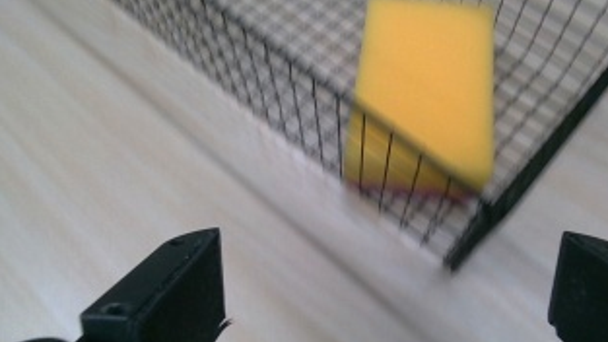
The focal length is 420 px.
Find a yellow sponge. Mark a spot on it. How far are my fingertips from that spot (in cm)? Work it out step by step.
Where the fingertips would meet: at (378, 251), depth ≈ 11.2 cm
Yellow sponge: at (426, 53), depth ≈ 22.0 cm
Forward = object depth − fingertip depth = 22.0 − 11.2 = 10.8 cm
Right of the fingertips ≈ 3.4 cm
Down from the fingertips ≈ -9.6 cm
Distance = √(forward² + right² + down²) = √(10.8² + 3.4² + (-9.6)²) = 14.8 cm
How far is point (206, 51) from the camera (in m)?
0.259
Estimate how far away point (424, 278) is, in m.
0.206
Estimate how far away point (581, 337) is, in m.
0.085
